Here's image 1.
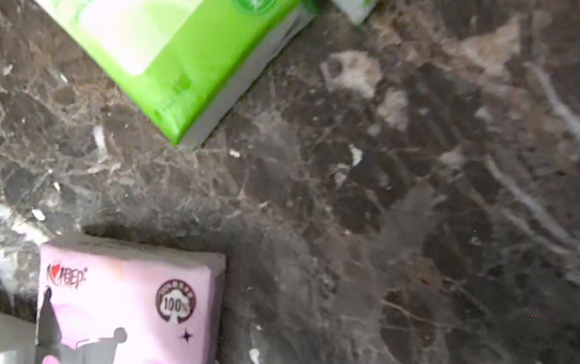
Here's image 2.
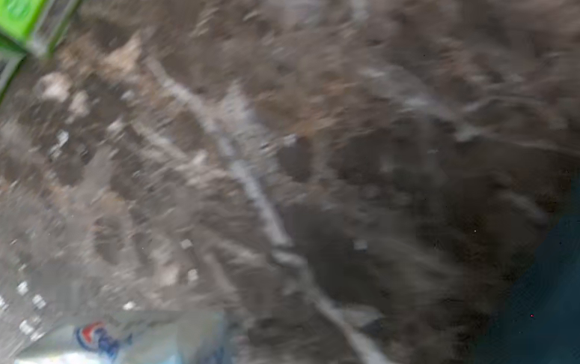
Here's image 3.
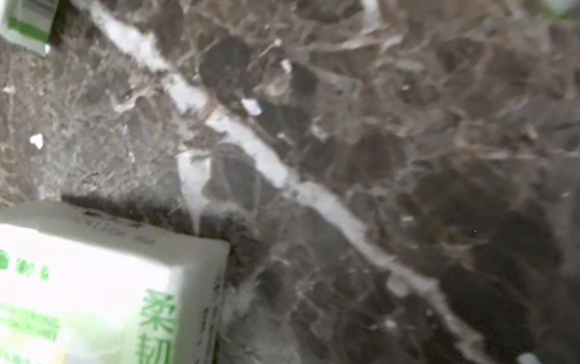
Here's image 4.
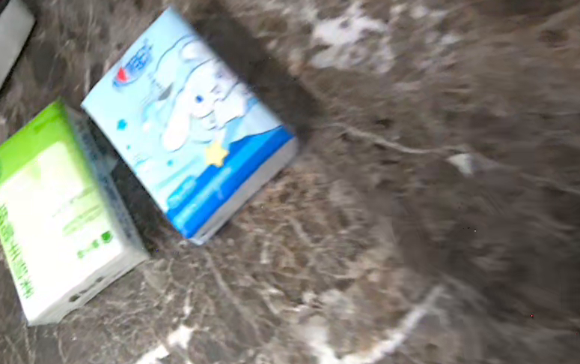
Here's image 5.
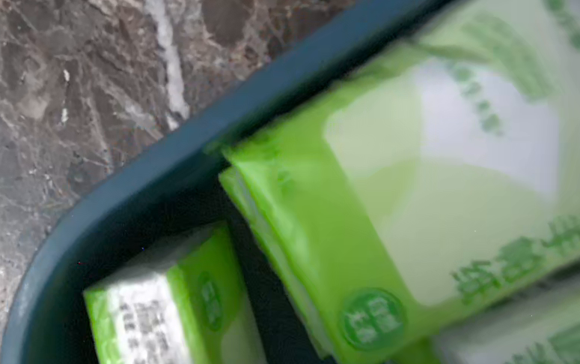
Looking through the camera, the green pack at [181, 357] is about 0.103 m away.
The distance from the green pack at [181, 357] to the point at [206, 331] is 0.008 m.
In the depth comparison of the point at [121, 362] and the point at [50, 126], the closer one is the point at [121, 362].
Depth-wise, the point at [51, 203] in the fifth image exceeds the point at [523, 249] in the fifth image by 0.050 m.
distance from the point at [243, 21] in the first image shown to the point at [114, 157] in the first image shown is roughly 0.063 m
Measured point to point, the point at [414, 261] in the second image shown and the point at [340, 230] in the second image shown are 0.028 m apart.
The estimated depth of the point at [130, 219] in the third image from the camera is 0.122 m.
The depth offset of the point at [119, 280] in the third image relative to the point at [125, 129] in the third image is -0.029 m.
